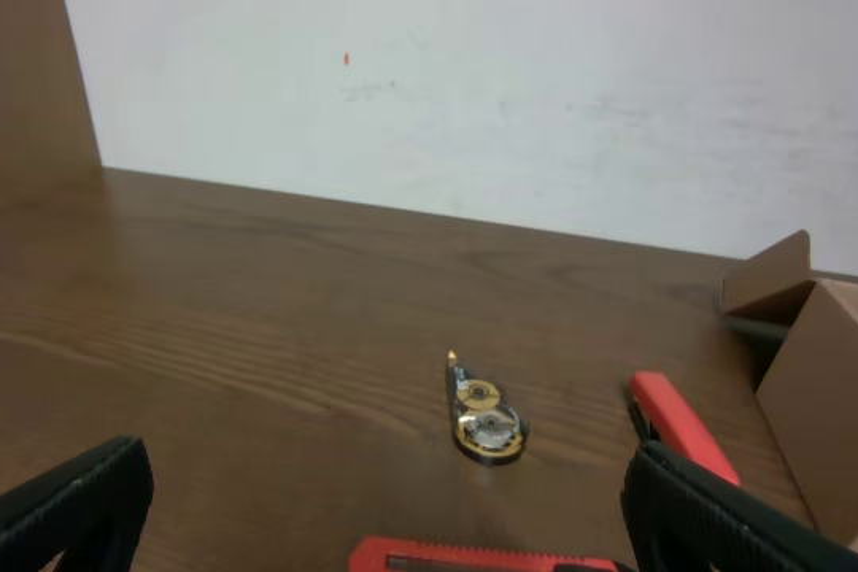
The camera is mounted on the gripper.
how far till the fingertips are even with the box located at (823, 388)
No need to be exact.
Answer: 0.17 m
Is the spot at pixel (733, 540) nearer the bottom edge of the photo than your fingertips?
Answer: yes
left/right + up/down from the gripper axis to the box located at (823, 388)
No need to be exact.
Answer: right by 0.26 m, down by 0.11 m
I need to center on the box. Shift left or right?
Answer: right
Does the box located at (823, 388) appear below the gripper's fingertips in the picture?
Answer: no
